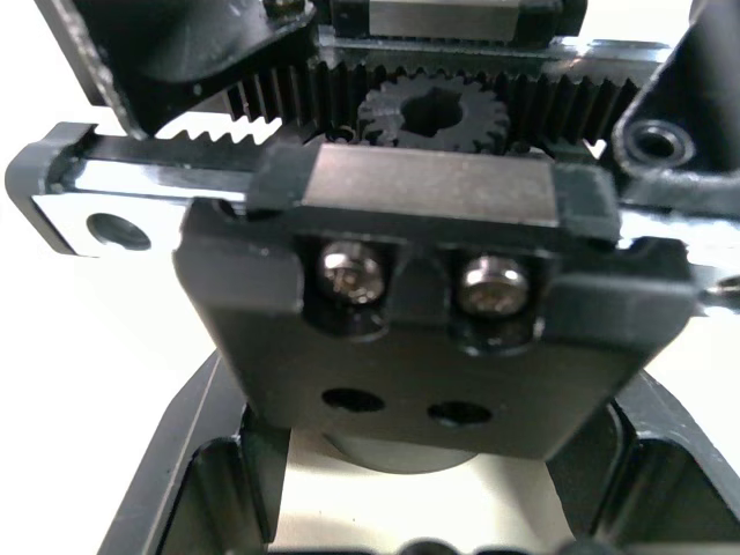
In this image, the depth of pixel (590, 530) is roughly 0.065 m.
The actual distance between pixel (424, 509) and pixel (383, 527) is close to 0.008 m.
Relative to the camera, pixel (670, 359) sits at a depth of 0.099 m.
In this image, the depth of pixel (232, 412) is roughly 0.062 m.
